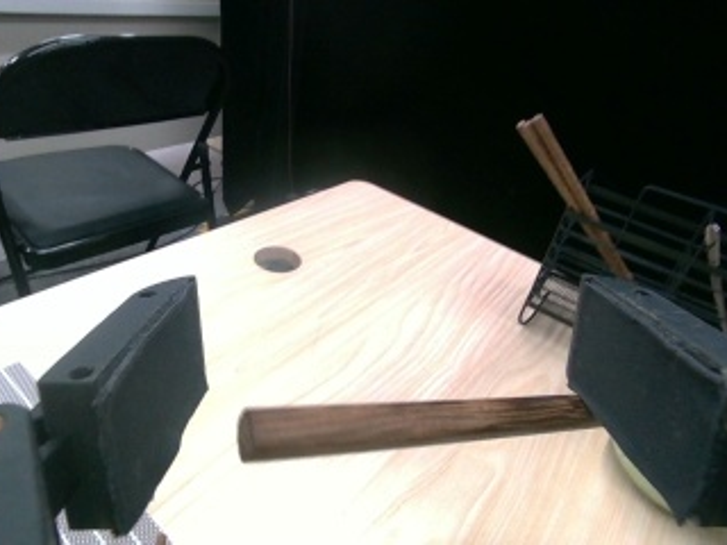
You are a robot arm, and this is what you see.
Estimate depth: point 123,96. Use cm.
Its depth is about 83.8 cm.
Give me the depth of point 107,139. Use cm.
The depth is 150.2 cm.
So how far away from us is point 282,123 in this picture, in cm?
157.6 cm or so.
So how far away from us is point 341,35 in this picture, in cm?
135.2 cm or so.
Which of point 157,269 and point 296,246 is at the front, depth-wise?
Point 157,269, it seems.
